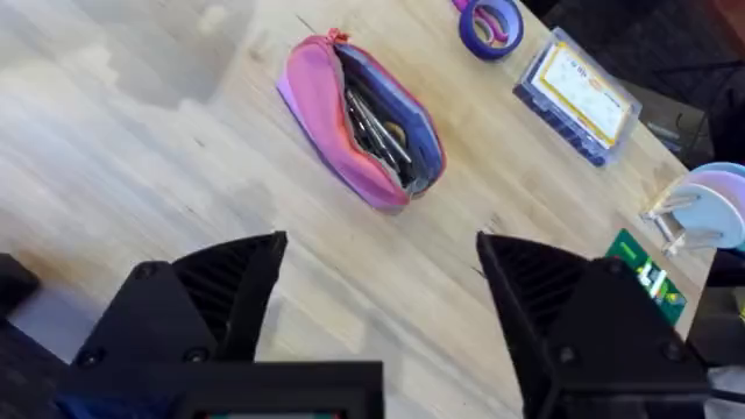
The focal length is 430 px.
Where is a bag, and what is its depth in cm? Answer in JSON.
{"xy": [363, 120], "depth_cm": 51.5}
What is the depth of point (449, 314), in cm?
53.5
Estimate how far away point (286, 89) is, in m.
0.507
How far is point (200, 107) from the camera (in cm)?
48.5
